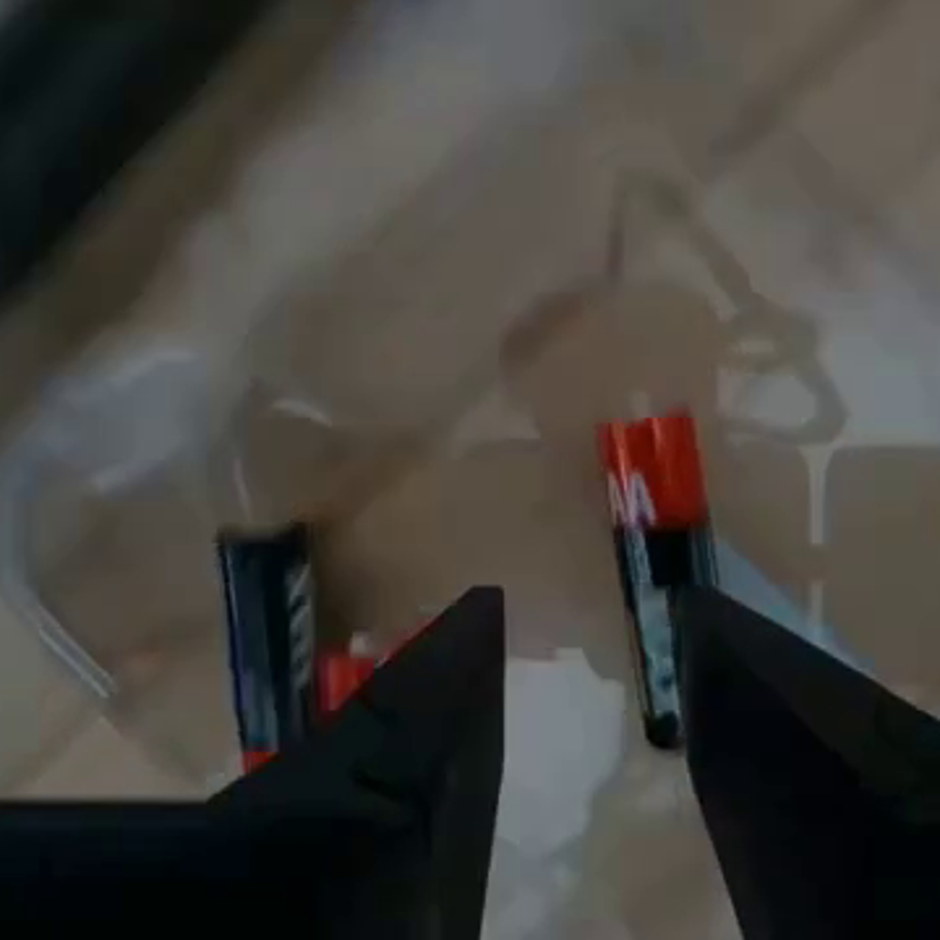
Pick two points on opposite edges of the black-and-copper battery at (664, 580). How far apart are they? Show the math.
True size ≈ 1.3 cm
Edge pixels: (621, 588), (714, 573)
Apparent size = √((714 − 621)² + (588 − 573)²) = 94 px
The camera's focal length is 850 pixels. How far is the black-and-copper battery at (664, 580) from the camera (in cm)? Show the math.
Depth = focal length × true size ÷ apparent size = 850 × 1.3 ÷ 94 = 11.8 cm
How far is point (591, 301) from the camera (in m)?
0.13
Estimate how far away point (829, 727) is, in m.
0.07
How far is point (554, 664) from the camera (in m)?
0.14
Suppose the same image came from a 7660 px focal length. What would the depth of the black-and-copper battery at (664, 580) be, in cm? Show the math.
Depth = focal length × true size ÷ apparent size = 7660 × 1.3 ÷ 94 = 105.9 cm
